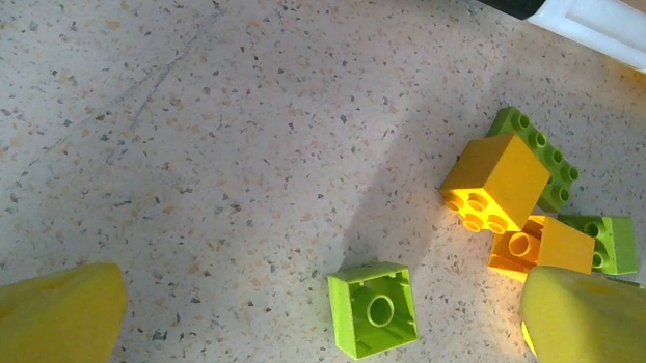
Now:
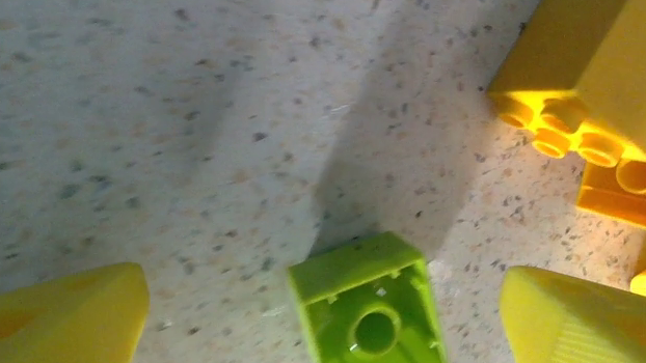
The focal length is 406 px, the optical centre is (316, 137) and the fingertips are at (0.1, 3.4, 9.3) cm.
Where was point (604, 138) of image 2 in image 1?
[499, 217]
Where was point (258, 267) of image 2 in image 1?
[309, 274]
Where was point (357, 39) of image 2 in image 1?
[374, 151]
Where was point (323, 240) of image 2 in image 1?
[346, 263]
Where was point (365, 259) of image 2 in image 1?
[375, 268]
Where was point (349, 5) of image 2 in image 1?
[372, 133]
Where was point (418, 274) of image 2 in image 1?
[404, 278]
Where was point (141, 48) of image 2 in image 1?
[268, 139]
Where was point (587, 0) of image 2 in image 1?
[488, 147]
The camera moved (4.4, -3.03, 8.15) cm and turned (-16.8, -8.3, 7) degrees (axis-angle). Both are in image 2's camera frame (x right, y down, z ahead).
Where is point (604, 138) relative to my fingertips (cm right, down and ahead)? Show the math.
Match in image 1: (499, 217)
Lens distortion: small
Corrected for the turn = (499, 217) rotated by (16.8, 8.3, -7) degrees = (576, 70)
Parallax in y = 70 - 138 = -68 px
Pixels from centre = 70 - 137 = -67 px
Depth = (focal length * move down - pixels from centre * move ahead) / parallax = (406 * (-3.03) - (-67) * 8.15) / (-68) = (-1230.18 - (-546.05)) / (-68) = -684.13 / (-68) = 10.1 cm
Right of the camera = (x - centre x) * depth / focal length = (604 - 316) * 10.1 / 406 = 7.2 cm
Down from the camera = (y - centre y) * depth / focal length = (138 - 137) * 10.1 / 406 = 0.0 cm
From the fingertips = (right, down, depth) - fingertips = (7.2, 0.0, 10.1) - (0.1, 3.4, 9.3) = (7.1, -3.4, 0.8) cm
Between the fingers? no
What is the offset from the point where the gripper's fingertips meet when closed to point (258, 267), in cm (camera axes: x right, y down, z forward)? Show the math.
Match in image 1: (309, 274)
Lens distortion: small
Corrected for the turn = (309, 274) rotated by (16.8, 8.3, -7) degrees = (376, 147)
Parallax in y = 147 - 267 = -120 px
Pixels from centre = 147 - 137 = 10 px
Depth = (focal length * move down - pixels from centre * move ahead) / parallax = (406 * (-3.03) - 10 * 8.15) / (-120) = (-1230.18 - 81.5) / (-120) = -1311.68 / (-120) = 10.9 cm
Right of the camera = (x - centre x) * depth / focal length = (258 - 316) * 10.9 / 406 = -1.6 cm
Down from the camera = (y - centre y) * depth / focal length = (267 - 137) * 10.9 / 406 = 3.5 cm
From the fingertips = (right, down, depth) - fingertips = (-1.6, 3.5, 10.9) - (0.1, 3.4, 9.3) = (-1.7, 0.1, 1.6) cm
Between the fingers? maybe
